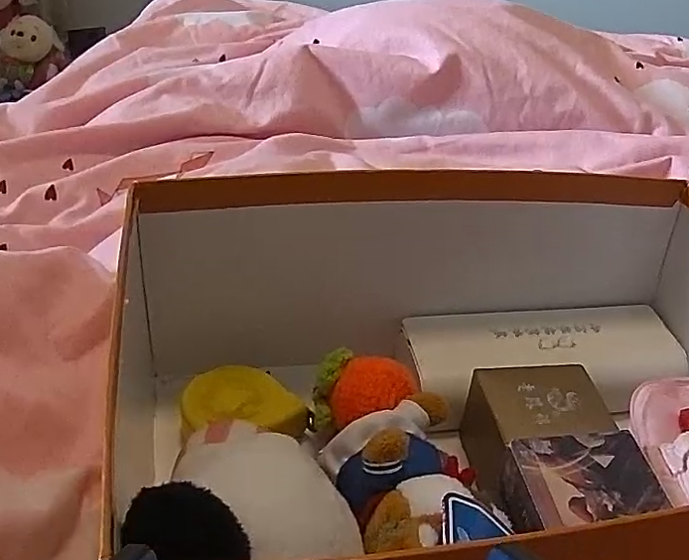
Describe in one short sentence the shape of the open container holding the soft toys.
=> It is a rectangular box with an open top.
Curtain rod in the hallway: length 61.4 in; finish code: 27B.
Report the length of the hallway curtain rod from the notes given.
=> 61.4 in
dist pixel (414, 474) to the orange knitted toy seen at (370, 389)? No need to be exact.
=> 6 centimetres
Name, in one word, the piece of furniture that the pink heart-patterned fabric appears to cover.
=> Bed
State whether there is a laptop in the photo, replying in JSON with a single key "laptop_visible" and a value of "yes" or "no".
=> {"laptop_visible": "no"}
